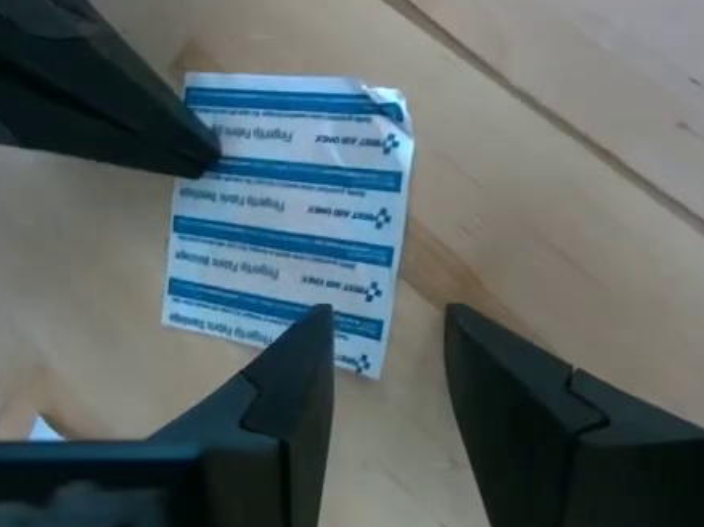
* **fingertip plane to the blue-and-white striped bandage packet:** 0.7 in
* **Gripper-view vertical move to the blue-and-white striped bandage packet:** up
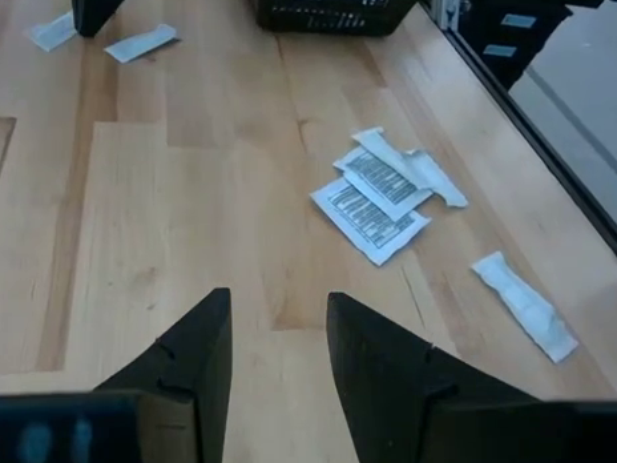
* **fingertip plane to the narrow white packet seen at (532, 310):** 4.0 in
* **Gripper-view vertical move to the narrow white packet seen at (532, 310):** down
